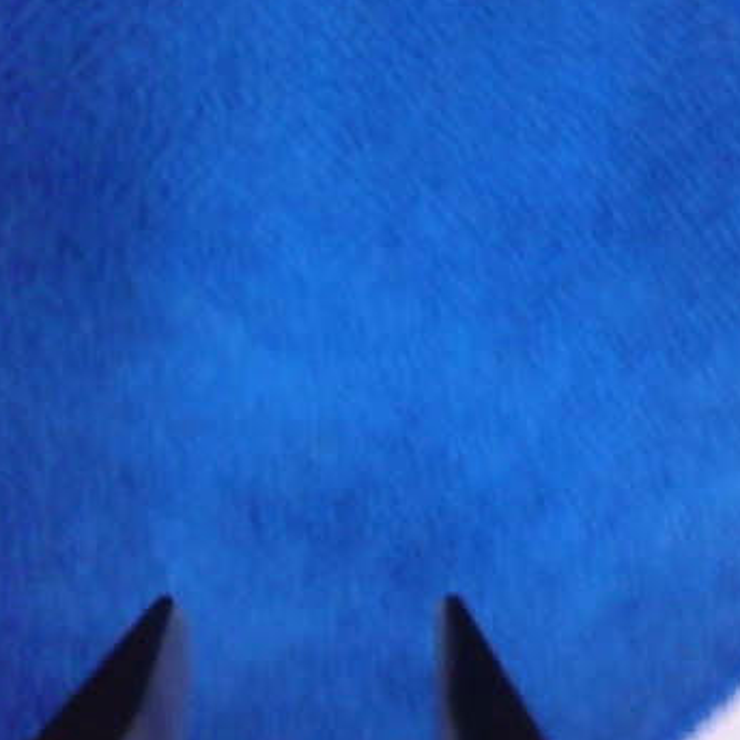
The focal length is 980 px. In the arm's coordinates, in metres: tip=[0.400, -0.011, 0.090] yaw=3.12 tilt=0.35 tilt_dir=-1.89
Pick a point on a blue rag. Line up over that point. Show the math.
Blue rag: at (310, 181)
Where the gripper would land: (309, 420)
Gap right in the picture ≈ 0.000 m
Gap up in the picture ≈ 0.035 m
Picture right, in the arm's axes = (cos(yaw), sin(yaw)) = (cos(3.12), sin(3.12)) = (-1.000, 0.022)
Picture up, in the arm's axes = (-sin(yaw), cos(yaw)) = (-0.022, -1.000)
Move = gap right · picture right + gap up · picture up = 0.000 · (-1.000, 0.022) + 0.035 · (-0.022, -1.000) = (-0.001, -0.035) m
New position = tip + move = (0.400, -0.011) + (-0.001, -0.035) = (0.399, -0.046) m
Length of the move = √((-0.001)² + (-0.035)²) = 0.035 m
Lined up before the move (within 0.02 m)? 0.035 ≥ 0.02, so no
